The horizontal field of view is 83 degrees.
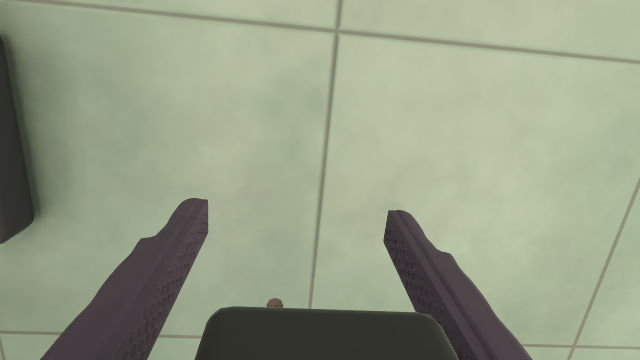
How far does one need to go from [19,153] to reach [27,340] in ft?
0.66

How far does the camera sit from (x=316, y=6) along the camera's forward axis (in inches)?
10.84

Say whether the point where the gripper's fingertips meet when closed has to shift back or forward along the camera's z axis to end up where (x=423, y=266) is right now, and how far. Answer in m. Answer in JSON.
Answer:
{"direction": "back", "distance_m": 0.044}

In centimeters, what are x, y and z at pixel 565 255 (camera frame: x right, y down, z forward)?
(24.6, 7.6, 36.5)

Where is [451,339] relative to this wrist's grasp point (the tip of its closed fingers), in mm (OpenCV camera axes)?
(45, 24, -70)

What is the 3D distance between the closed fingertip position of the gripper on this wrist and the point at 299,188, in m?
0.16

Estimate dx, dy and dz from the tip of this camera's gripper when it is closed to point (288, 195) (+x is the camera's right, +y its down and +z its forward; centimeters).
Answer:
(-1.8, -0.5, 15.7)

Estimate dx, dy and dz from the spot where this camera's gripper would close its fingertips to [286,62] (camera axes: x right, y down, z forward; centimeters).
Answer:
(-1.7, -11.2, 12.0)

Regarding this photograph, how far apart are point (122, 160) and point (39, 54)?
0.314 feet

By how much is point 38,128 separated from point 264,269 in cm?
22.2

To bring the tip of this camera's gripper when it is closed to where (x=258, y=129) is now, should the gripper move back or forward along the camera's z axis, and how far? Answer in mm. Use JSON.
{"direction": "forward", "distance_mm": 136}

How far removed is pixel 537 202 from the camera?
1.126 ft

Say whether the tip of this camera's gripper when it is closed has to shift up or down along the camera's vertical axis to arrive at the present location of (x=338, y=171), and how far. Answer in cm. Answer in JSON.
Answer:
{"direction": "up", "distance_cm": 2.6}

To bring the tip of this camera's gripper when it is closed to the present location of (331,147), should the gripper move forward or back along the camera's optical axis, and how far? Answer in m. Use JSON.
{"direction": "forward", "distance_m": 0.145}

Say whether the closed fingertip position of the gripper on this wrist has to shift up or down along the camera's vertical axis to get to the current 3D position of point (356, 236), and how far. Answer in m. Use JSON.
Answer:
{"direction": "down", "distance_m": 0.034}

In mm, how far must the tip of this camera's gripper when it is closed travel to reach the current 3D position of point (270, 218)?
168

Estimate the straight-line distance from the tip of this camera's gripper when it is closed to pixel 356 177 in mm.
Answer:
163

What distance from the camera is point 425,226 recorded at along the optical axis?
34.4 centimetres

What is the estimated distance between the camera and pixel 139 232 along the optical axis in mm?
327

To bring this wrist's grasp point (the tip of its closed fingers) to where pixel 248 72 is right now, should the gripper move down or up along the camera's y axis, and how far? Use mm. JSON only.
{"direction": "up", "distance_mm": 104}
